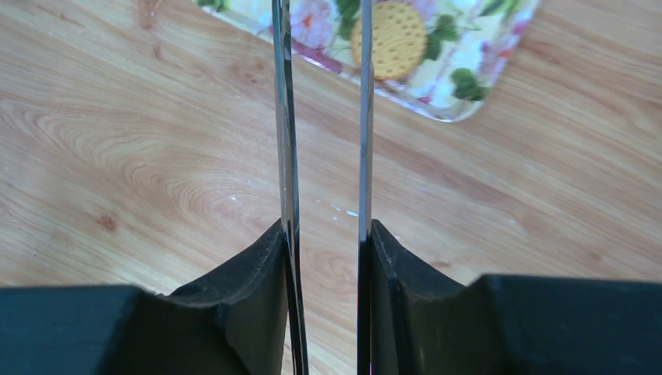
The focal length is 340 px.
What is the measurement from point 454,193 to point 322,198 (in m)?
0.10

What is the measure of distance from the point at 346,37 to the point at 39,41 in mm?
232

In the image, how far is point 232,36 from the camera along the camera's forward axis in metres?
0.24

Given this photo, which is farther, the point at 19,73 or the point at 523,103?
the point at 19,73

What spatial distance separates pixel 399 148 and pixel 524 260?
0.12 metres

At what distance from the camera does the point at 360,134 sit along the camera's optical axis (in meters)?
0.24

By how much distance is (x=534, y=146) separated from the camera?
230 mm

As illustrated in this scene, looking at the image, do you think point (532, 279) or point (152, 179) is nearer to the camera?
point (532, 279)

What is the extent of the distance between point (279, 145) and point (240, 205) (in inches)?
2.28

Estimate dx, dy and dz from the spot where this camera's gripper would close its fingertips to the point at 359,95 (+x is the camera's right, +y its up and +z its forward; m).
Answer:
(0.028, 0.081, 0.086)

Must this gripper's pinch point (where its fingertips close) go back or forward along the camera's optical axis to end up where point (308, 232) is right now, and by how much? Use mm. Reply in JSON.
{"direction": "forward", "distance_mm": 106}

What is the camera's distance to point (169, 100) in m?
0.25

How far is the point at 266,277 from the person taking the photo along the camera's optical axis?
0.297ft

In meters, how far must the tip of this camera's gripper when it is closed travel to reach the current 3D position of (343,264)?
0.12

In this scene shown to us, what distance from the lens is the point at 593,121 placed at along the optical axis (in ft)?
0.73

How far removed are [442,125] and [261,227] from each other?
15.3 cm

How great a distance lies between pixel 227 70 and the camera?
9.51 inches

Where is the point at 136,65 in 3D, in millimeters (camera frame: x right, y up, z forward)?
(-142, 89, 247)

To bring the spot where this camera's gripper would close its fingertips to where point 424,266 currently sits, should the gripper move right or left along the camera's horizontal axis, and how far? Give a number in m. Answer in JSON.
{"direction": "right", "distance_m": 0.032}

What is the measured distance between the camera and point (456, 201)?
0.24 m

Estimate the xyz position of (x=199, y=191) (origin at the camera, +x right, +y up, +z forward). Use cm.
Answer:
(-9.9, -0.4, 25.8)

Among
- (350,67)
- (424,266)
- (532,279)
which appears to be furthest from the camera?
(350,67)

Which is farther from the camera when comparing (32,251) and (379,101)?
(32,251)

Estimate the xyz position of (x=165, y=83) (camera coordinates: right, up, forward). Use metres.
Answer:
(-0.120, 0.076, 0.247)

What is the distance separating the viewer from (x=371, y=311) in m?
0.11

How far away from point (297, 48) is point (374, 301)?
0.18m

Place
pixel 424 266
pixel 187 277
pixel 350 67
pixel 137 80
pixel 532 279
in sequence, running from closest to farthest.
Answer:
pixel 532 279 → pixel 424 266 → pixel 350 67 → pixel 137 80 → pixel 187 277
